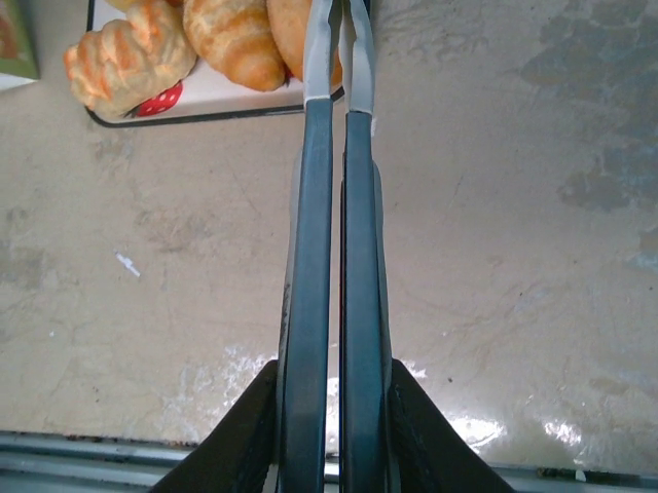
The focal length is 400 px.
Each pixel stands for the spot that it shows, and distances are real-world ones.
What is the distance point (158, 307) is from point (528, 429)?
0.960ft

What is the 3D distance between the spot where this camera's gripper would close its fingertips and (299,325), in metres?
0.025

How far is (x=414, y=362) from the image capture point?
0.275 meters

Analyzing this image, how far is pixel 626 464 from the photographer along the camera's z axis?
0.767ft

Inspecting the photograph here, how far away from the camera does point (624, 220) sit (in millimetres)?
241

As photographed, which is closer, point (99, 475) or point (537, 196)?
point (537, 196)

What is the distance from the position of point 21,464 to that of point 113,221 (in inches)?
10.03

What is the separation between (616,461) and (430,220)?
0.181 m

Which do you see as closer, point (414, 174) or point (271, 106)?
point (414, 174)

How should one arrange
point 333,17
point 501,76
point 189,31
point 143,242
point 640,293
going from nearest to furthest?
point 333,17, point 640,293, point 501,76, point 189,31, point 143,242

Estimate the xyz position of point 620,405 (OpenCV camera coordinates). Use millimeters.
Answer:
(173, 96, 236)

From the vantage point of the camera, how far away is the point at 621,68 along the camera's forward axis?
246 mm

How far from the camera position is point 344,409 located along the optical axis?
0.074 meters

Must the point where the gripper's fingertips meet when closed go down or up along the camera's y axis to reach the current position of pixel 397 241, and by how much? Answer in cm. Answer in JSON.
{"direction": "up", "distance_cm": 3.4}

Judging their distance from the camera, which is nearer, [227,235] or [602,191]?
[602,191]

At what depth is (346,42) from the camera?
0.123m

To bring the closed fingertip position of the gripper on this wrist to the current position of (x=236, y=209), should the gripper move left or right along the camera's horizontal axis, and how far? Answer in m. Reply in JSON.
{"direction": "left", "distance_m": 0.076}

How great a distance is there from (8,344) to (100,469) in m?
0.159

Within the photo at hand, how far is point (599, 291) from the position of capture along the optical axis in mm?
243

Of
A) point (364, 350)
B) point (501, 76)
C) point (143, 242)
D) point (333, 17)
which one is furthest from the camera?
point (143, 242)

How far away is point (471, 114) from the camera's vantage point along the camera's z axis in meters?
0.272

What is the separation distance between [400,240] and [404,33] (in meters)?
0.151

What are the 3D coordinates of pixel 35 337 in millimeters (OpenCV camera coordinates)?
(-284, 90, 385)

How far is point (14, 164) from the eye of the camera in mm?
408

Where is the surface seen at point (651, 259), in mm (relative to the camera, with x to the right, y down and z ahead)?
(191, 9, 236)

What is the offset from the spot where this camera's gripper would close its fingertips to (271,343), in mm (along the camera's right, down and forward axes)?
(-45, 43, 212)

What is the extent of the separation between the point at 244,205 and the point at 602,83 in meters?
0.259
